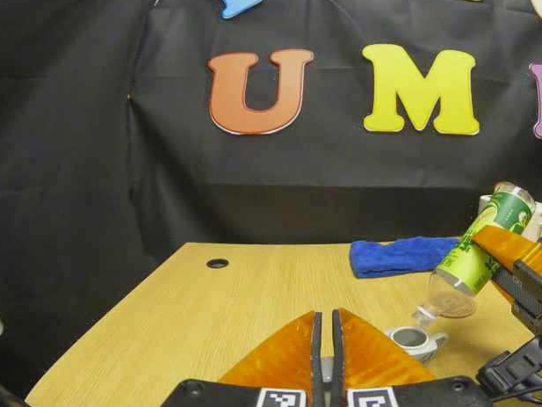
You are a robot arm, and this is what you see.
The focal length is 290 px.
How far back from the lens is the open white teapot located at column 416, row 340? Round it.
25 centimeters
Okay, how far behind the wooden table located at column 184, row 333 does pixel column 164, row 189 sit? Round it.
45 centimeters
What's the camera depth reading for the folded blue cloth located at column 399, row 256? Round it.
57 centimeters
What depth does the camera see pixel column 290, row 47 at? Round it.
71 centimeters
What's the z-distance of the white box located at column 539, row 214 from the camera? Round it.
40 centimeters
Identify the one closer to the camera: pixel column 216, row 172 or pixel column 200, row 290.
pixel column 200, row 290
